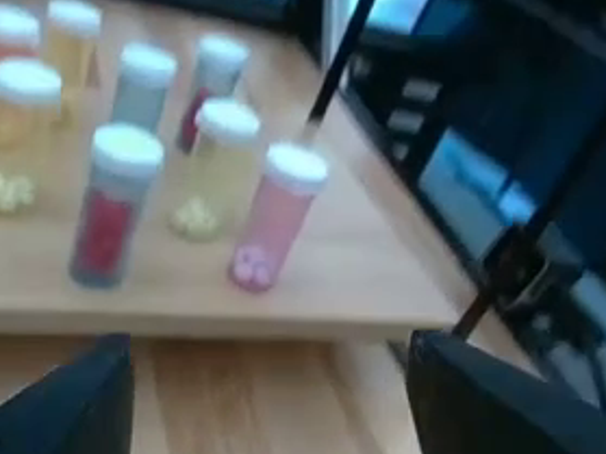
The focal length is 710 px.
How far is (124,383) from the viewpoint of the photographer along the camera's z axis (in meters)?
0.090

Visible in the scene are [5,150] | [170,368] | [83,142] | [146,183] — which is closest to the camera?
[146,183]

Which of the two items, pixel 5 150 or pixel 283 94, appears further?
pixel 283 94

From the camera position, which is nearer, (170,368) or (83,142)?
(170,368)

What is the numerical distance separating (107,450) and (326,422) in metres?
0.247

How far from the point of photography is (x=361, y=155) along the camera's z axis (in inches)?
22.55

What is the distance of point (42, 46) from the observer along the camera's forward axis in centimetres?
32.9

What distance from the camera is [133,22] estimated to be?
643mm

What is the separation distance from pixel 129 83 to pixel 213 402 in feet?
0.475

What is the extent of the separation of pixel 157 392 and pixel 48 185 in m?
0.104

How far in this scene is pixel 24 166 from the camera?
0.288 m

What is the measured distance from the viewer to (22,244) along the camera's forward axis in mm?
268

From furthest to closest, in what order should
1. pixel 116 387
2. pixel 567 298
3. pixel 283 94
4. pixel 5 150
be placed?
1. pixel 283 94
2. pixel 567 298
3. pixel 5 150
4. pixel 116 387

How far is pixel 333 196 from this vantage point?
0.400 m

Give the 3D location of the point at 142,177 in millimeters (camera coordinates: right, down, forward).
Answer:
(-56, -17, 239)

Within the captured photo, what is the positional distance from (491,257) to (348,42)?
0.568 feet

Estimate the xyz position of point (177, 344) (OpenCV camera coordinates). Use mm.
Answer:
(-59, 55, 323)

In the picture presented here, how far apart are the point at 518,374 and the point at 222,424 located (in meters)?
0.221

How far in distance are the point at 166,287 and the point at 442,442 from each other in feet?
0.649

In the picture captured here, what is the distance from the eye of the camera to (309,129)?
51.2cm

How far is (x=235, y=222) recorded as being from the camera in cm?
34.2

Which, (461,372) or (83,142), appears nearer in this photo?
(461,372)

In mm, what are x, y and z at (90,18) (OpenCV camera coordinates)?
(-102, -99, 326)
